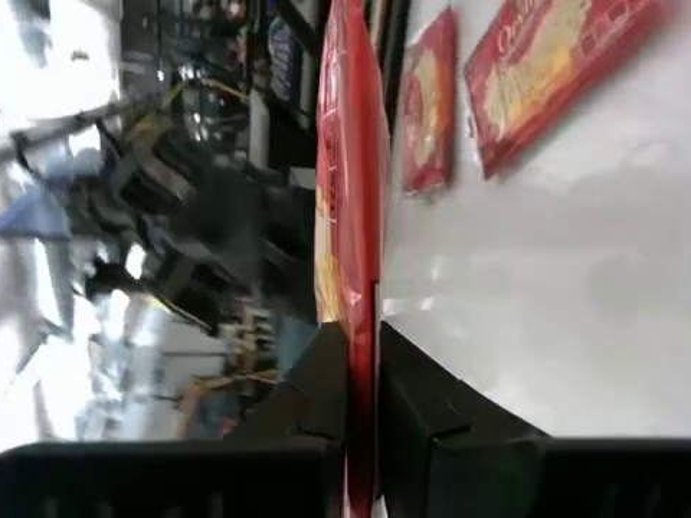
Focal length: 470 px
- the surface at 475,182 range from camera (cm): 39.1
- distance to the surface at 48,74 minus distance to the surface at 328,351 (cm): 331.9
- lens-to-surface at 575,235 distance (cm): 27.6
- dist the surface at 228,354 to the surface at 579,269 (cm): 506.6
- straight-line distance the surface at 48,74 to the surface at 328,351 (cm): 425.9
- distant one of the surface at 579,269, the surface at 228,354: surface at 228,354
